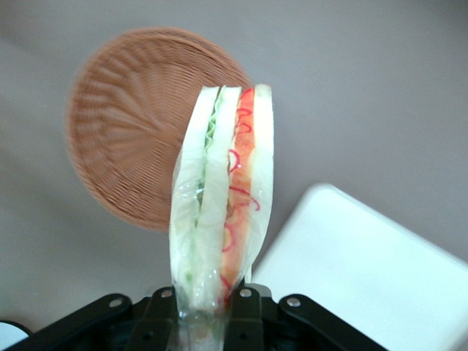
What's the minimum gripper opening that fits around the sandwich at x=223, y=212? 1.9in
